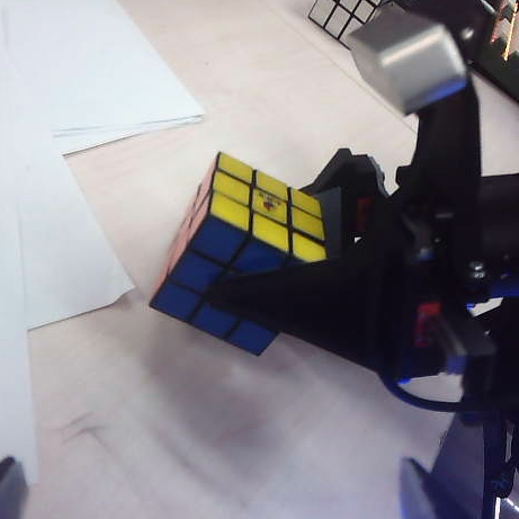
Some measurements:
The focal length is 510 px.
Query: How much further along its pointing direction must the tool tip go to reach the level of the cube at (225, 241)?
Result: 4.6 inches
